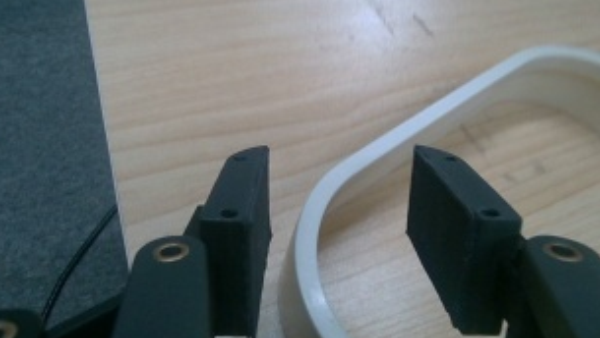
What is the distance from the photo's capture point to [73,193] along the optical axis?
807 millimetres

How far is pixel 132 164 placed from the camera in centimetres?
16.1

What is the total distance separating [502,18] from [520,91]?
0.072 meters

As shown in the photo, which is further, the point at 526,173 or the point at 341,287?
the point at 526,173

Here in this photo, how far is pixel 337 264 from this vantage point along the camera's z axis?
0.148 meters

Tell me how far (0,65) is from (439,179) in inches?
45.50

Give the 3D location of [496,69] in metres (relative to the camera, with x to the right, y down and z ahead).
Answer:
(0.083, -0.042, 0.179)

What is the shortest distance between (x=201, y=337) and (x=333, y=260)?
9.9cm

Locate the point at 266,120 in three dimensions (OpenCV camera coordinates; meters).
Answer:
(-0.014, -0.021, 0.181)

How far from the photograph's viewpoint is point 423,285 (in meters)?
0.146

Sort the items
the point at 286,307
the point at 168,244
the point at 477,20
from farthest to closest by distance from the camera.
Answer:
the point at 477,20 > the point at 286,307 > the point at 168,244

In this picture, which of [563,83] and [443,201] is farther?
[563,83]

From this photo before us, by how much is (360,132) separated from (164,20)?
0.115 m

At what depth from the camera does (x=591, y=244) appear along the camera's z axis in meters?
0.163

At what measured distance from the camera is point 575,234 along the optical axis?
6.48 inches

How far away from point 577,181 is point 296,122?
122mm

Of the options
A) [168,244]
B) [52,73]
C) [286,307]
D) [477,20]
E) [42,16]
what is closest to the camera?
[168,244]

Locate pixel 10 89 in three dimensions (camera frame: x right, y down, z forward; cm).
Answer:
(-63.7, -17.6, 92.8)

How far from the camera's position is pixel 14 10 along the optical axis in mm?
1076

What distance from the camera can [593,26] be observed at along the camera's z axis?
9.97 inches

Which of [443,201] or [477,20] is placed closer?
[443,201]

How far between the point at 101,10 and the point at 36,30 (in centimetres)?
103.6

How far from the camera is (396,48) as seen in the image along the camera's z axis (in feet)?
0.721
